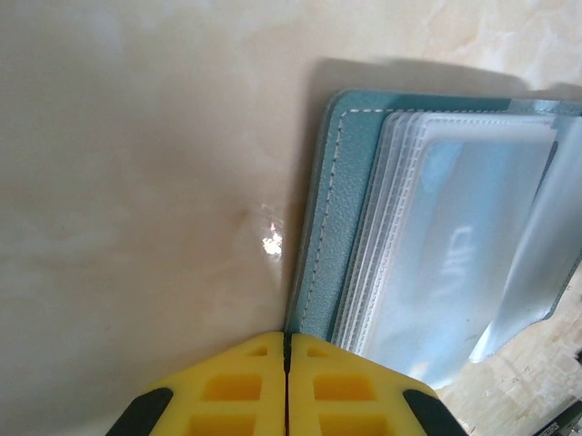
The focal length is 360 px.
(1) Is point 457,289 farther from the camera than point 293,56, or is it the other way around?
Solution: point 457,289
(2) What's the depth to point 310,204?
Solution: approx. 7.5 centimetres
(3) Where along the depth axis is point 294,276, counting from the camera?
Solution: approx. 8.5 centimetres
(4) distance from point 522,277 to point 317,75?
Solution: approx. 11.5 centimetres
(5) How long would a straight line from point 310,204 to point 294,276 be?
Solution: approx. 2.0 centimetres
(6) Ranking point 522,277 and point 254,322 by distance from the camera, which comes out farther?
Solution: point 522,277
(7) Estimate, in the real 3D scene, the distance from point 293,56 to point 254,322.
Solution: approx. 5.9 centimetres
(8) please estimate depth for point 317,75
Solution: approx. 6.6 centimetres
